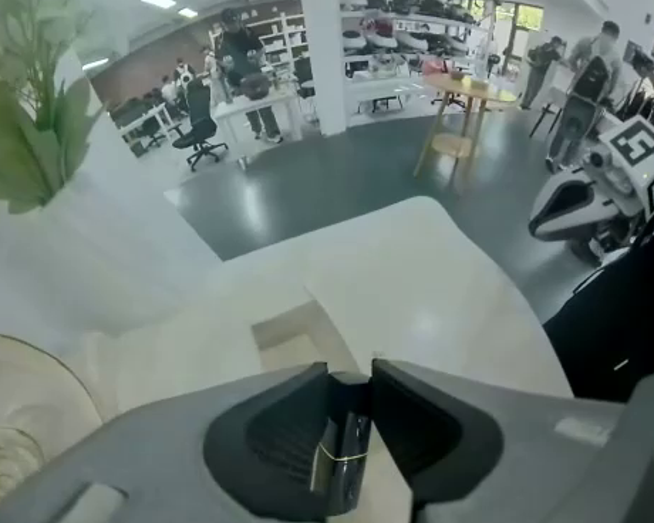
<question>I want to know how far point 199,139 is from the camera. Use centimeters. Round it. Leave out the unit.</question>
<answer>260</answer>
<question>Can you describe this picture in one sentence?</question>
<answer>A gripper holds a small dark object above a white surface, with a plant on the left and people, desks and shelves in a workshop-like room behind.</answer>
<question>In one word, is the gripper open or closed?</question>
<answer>Closed</answer>
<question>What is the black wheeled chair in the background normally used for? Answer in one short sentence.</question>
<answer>It is used for sitting on, usually at a desk.</answer>
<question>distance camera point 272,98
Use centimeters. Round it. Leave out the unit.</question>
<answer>194</answer>
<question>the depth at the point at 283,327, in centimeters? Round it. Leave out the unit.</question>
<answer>19</answer>
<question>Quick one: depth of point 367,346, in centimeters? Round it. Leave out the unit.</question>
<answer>21</answer>
